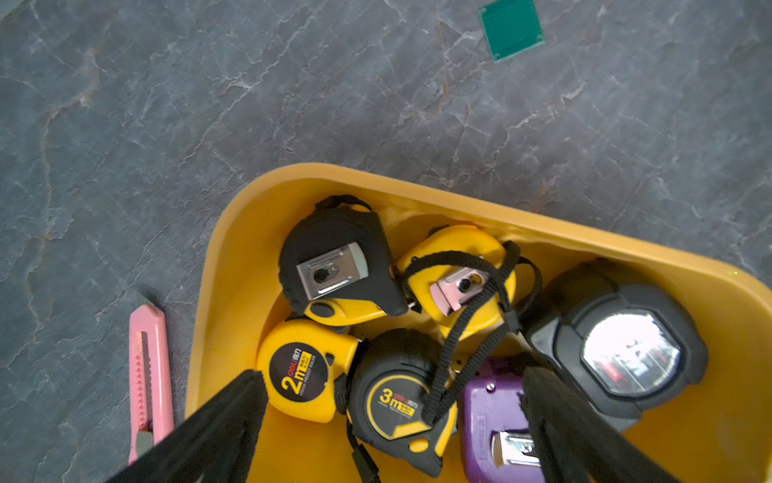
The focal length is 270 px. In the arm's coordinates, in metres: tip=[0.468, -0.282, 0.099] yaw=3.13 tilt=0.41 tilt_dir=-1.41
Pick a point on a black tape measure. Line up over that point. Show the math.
Black tape measure: at (392, 373)
Spot straight below the gripper: (396, 311)
Gap right in the picture ≈ -0.002 m
Gap up in the picture ≈ -0.020 m
Picture right, in the arm's axes = (cos(yaw), sin(yaw)) = (cos(3.13), sin(3.13)) = (-1.000, 0.012)
Picture up, in the arm's axes = (-sin(yaw), cos(yaw)) = (-0.012, -1.000)
Move = gap right × picture right + gap up × picture up = -0.002 × (-1.000, 0.012) + (-0.020) × (-0.012, -1.000) = (0.002, 0.020) m
Goal = tip + move = (0.468, -0.282) + (0.002, 0.020) = (0.470, -0.262) m
Length of the move = √(0.002² + 0.020²) = 0.02010 m
Lined up already (within 0.02 m)? 0.02010 ≥ 0.02, so no
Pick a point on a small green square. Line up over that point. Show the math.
Small green square: at (508, 17)
Spot straight below the gripper: (396, 311)
Gap right in the picture ≈ 0.064 m
Gap up in the picture ≈ 0.163 m
Picture right, in the arm's axes = (cos(yaw), sin(yaw)) = (cos(3.13), sin(3.13)) = (-1.000, 0.012)
Picture up, in the arm's axes = (-sin(yaw), cos(yaw)) = (-0.012, -1.000)
Move = gap right × picture right + gap up × picture up = 0.064 × (-1.000, 0.012) + 0.163 × (-0.012, -1.000) = (-0.066, -0.162) m
Goal = tip + move = (0.468, -0.282) + (-0.066, -0.162) = (0.402, -0.444) m
Length of the move = √((-0.066)² + (-0.162)²) = 0.175 m
Lined up already (within 0.02 m)? 0.175 ≥ 0.02, so no
